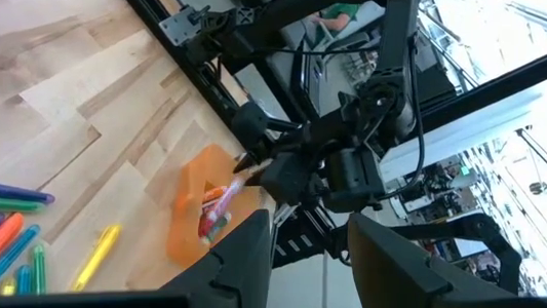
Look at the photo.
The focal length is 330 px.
Prompt: For the surface at (544, 24) and the surface at (378, 182), whose distance to the camera is larger?
Response: surface at (544, 24)

Prompt: In terms of distance to the camera, which is greater: the surface at (54, 59) or the surface at (542, 193)?
Response: surface at (542, 193)

Prompt: Calculate the distance from the surface at (64, 231) to the surface at (378, 182). I need it in inches. Just the number.
Response: 13

Prompt: The surface at (64, 231) — depth? I need it in inches. Just the number.
Response: 13

Prompt: Is the surface at (266, 79) nearer the camera than the surface at (545, 220), or is it the reverse?
Response: surface at (266, 79)

Prompt: Could you tell me how far apart the surface at (54, 59) and the surface at (266, 79) really are? I need it in inches. Just the number.
Response: 24

